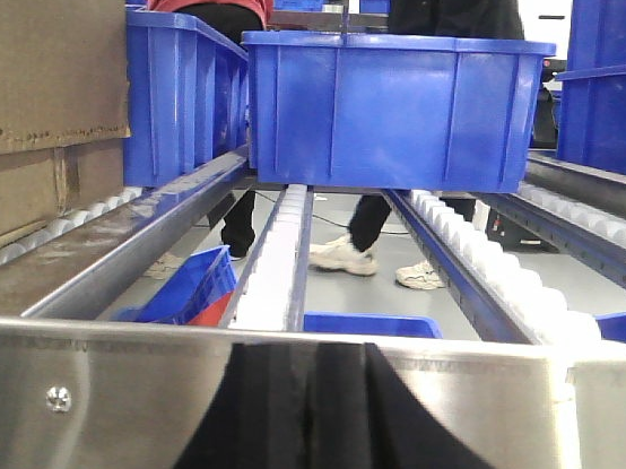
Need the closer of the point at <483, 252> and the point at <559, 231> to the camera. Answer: Weighing the point at <483, 252> against the point at <559, 231> for camera distance, the nearer is the point at <483, 252>.
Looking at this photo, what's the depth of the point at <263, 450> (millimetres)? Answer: The distance between the lens and the point at <263, 450> is 79 millimeters.
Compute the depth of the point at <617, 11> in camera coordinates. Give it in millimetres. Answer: The distance between the lens and the point at <617, 11> is 842 millimeters.
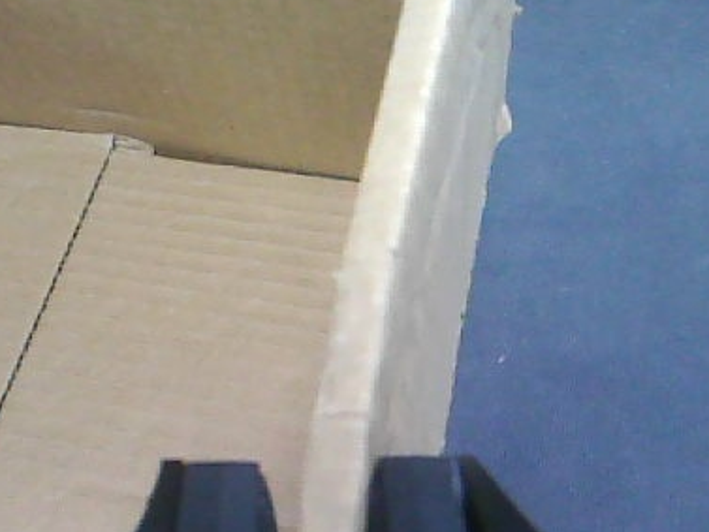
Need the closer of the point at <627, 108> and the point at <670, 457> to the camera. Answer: Weighing the point at <627, 108> against the point at <670, 457> for camera distance, the nearer is the point at <670, 457>.
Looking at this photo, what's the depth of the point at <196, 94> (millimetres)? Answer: The distance between the lens and the point at <196, 94> is 325 millimeters.
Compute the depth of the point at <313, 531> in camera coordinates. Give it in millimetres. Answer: The distance between the lens and the point at <313, 531> is 93 millimeters.
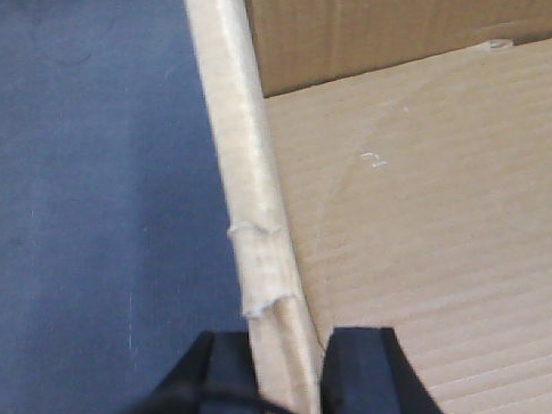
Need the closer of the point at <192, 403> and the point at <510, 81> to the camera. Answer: Weighing the point at <192, 403> against the point at <510, 81> for camera distance, the nearer is the point at <192, 403>.
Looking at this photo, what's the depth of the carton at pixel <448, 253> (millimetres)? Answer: The distance between the lens and the carton at pixel <448, 253> is 288 millimeters.
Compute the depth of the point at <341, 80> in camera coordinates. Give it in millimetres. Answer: The distance between the lens and the point at <341, 80> is 329 millimeters.
